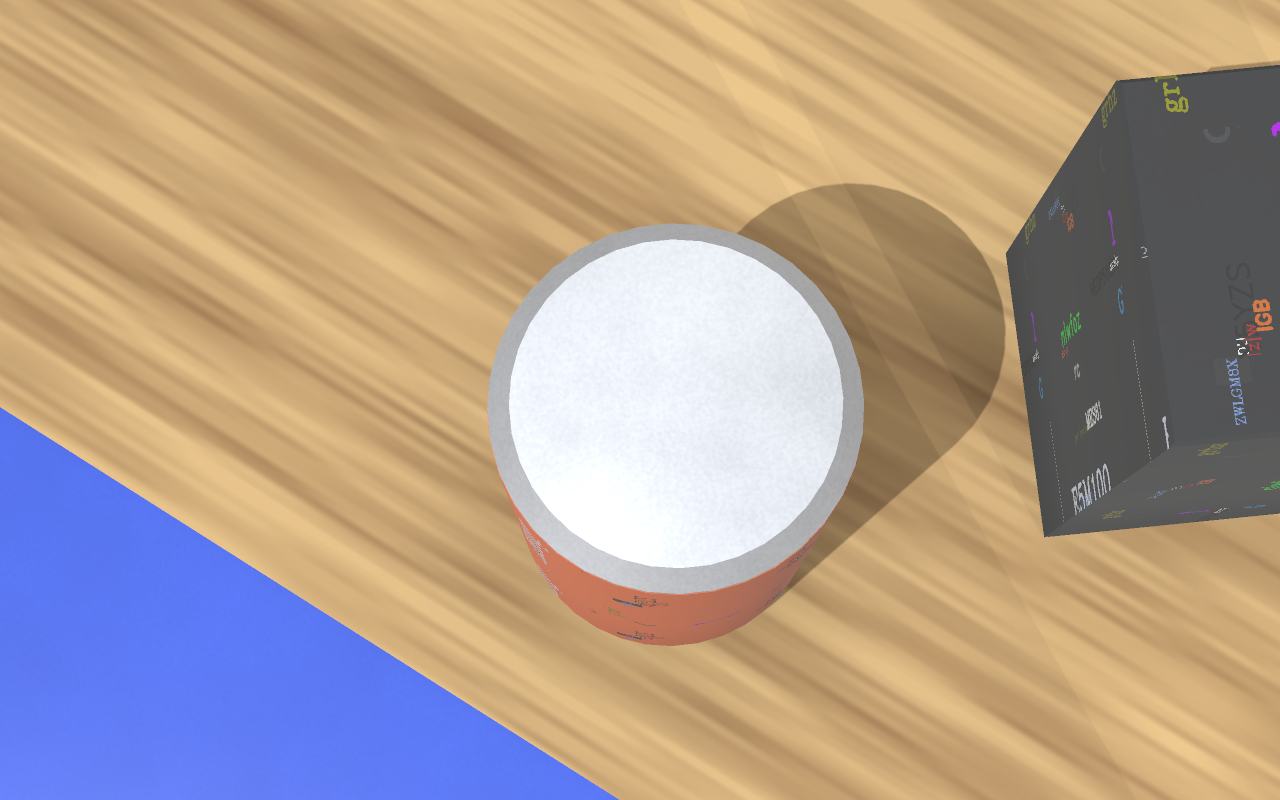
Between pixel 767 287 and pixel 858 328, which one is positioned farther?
pixel 858 328

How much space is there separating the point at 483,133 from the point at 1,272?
0.12 m

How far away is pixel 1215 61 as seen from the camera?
0.53m

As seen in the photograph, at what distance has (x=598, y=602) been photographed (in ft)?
1.42

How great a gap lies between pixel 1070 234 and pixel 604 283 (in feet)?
0.35

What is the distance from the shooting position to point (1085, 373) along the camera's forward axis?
446 mm

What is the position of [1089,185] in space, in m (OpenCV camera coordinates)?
(0.086, -0.041, 0.426)

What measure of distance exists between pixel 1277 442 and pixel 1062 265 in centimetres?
7.8

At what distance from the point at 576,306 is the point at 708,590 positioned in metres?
0.05

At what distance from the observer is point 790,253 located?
51.9 centimetres

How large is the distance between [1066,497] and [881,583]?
5.0cm

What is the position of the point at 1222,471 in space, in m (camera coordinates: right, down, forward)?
(0.110, 0.014, 0.424)

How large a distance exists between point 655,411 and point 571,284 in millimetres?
27

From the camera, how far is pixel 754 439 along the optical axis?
1.268 feet

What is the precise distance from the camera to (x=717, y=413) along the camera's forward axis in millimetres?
387

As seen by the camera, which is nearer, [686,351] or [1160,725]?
[686,351]

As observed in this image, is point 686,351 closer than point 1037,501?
Yes

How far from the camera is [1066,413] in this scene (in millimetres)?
468

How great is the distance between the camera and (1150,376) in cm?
39.4

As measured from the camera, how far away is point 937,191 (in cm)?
52.1

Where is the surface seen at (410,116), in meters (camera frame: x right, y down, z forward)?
(-0.054, -0.066, 0.525)
